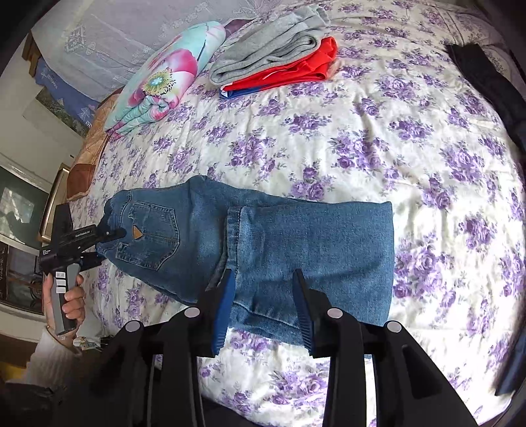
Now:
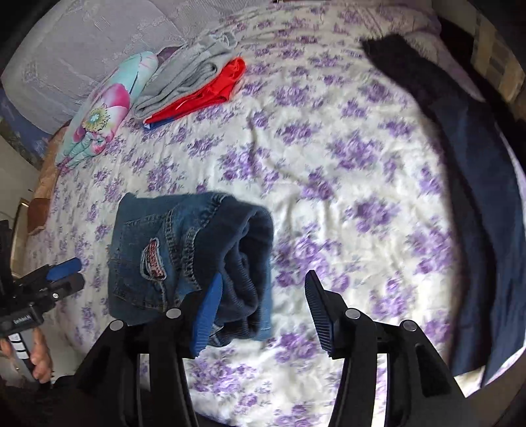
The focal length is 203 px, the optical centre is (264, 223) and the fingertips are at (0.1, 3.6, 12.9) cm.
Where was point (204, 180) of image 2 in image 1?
[314, 163]
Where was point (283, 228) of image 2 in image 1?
[405, 233]
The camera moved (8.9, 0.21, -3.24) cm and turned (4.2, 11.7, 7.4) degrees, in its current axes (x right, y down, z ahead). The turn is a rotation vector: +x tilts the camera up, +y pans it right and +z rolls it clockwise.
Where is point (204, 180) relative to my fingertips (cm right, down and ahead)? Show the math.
Match in image 1: (314, 163)
Lens distortion: too large to triangulate
Depth by eye ≈ 28.2 cm
Right of the camera ≈ -8.6 cm
Down from the camera ≈ -6.2 cm
From the fingertips = (right, down, depth) − fingertips = (-8.6, -6.2, 28.2) − (0.1, 3.6, 12.9) = (-8.7, -9.8, 15.3) cm
Between the fingers? no
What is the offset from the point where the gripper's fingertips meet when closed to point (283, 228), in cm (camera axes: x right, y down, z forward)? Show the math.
Match in image 1: (405, 233)
Lens distortion: too large to triangulate
Depth by eye ≈ 23.3 cm
Right of the camera = (x − centre x) × depth / focal length = (283 − 264) × 23.3 / 203 = 2.2 cm
Down from the camera = (y − centre y) × depth / focal length = (228 − 223) × 23.3 / 203 = 0.6 cm
From the fingertips = (right, down, depth) − fingertips = (2.2, 0.6, 23.3) − (0.1, 3.6, 12.9) = (2.1, -3.0, 10.4) cm
Between the fingers? no
